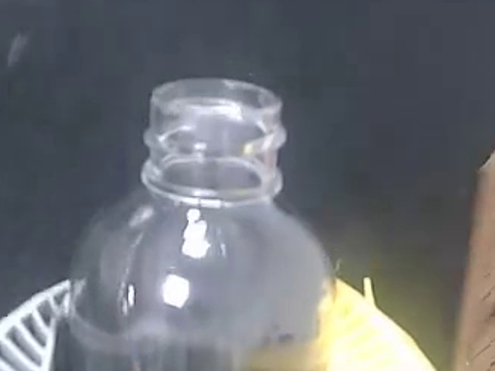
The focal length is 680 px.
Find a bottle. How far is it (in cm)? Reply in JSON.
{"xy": [202, 285], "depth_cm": 9.8}
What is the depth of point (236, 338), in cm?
9.7
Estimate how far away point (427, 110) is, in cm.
30.4
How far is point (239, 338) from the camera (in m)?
0.097
